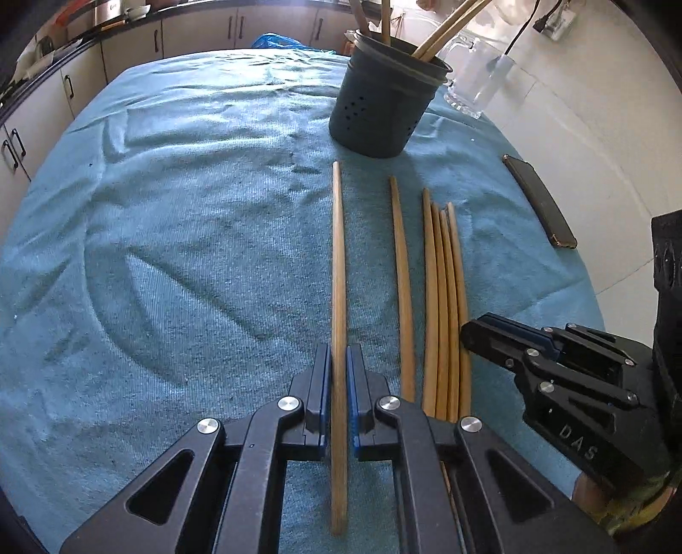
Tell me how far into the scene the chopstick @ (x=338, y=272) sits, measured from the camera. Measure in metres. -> That's 0.151 m.
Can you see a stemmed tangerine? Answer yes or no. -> No
